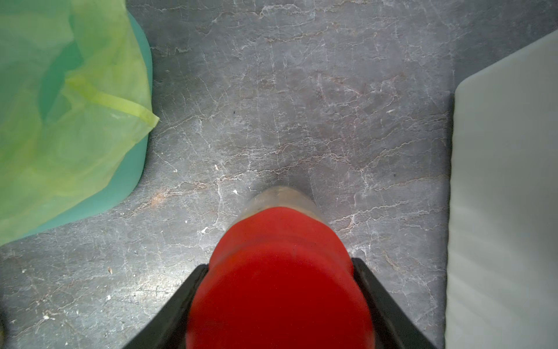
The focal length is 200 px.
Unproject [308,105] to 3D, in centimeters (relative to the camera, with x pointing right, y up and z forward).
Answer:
(3.4, 6.1, 19.9)

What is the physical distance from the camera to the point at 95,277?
19.6 centimetres

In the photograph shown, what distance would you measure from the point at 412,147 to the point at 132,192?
11.35 inches

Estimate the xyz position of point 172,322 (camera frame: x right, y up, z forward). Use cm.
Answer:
(-3.1, -4.3, 5.8)

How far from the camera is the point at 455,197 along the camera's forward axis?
181 mm

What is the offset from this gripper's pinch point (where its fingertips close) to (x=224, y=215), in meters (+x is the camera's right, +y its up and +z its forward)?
(-0.051, 0.007, 0.102)

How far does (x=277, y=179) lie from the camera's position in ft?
0.651

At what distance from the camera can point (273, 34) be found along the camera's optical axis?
200 mm

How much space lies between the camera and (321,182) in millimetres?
199

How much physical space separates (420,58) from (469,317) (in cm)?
22.3

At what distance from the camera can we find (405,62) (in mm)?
200

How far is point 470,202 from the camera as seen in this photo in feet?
0.530

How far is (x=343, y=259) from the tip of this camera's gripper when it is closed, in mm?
37

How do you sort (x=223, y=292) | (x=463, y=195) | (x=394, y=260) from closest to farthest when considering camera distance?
(x=223, y=292)
(x=463, y=195)
(x=394, y=260)

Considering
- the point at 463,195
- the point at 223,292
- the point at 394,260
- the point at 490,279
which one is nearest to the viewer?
the point at 223,292

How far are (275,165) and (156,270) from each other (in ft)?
0.510

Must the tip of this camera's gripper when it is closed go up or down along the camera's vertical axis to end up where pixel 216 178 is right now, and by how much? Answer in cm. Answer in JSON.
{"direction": "up", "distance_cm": 4.2}

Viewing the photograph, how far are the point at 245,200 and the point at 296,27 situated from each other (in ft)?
0.568

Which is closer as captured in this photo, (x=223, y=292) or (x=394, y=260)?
(x=223, y=292)

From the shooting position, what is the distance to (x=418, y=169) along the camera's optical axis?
0.199 meters

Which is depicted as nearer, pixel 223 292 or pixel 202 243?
pixel 223 292

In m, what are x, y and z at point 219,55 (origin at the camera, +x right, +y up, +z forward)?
(-0.056, 0.107, 0.199)

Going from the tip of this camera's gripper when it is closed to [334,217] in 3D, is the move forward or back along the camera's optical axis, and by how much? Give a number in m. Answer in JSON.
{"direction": "forward", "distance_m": 0.103}

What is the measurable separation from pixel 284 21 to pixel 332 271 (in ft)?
0.720

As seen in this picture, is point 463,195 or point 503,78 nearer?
point 503,78

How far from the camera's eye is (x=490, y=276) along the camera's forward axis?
0.461ft

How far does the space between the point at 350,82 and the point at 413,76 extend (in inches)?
2.58
